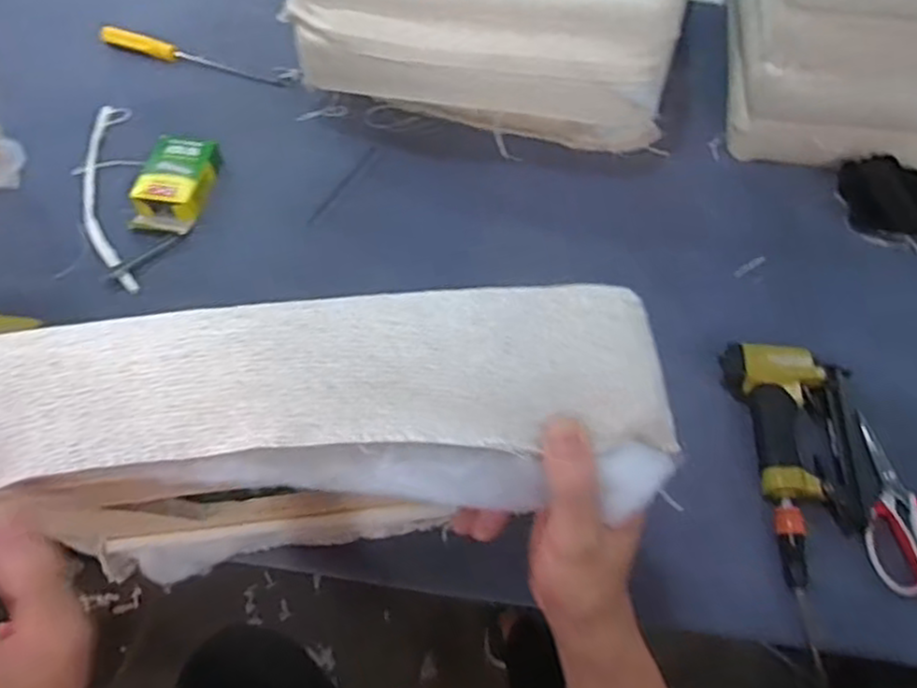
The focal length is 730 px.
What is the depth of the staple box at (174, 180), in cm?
94.0
